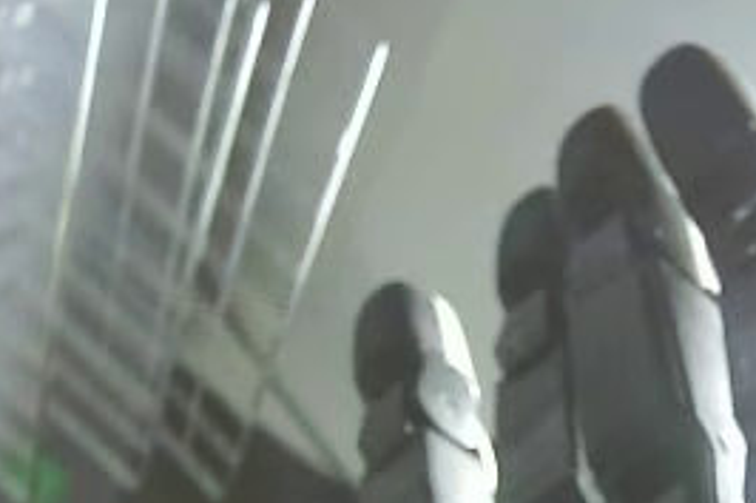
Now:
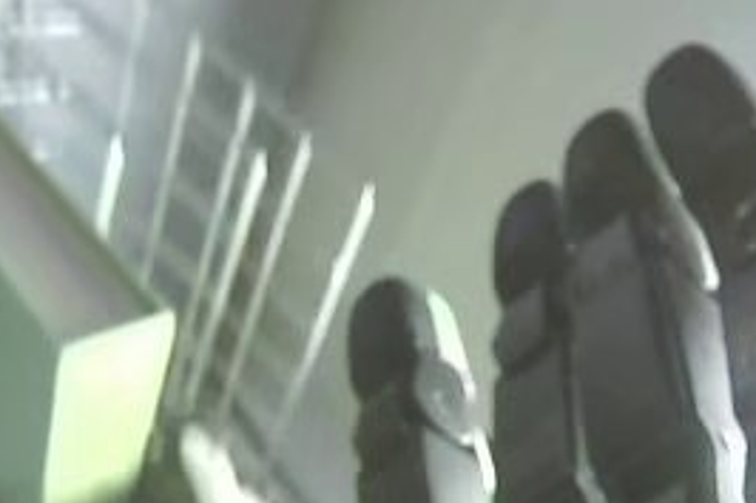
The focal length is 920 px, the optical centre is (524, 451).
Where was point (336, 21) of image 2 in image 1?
out of view
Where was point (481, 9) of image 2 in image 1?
out of view
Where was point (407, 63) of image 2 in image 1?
out of view
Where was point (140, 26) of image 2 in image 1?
out of view
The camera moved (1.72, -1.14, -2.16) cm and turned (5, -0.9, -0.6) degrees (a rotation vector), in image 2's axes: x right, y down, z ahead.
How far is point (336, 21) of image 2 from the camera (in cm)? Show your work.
In image 1: out of view, so can't triangulate
Depth ≈ 43.4 cm
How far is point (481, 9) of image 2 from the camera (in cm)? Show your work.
In image 1: out of view, so can't triangulate
Depth ≈ 41.5 cm
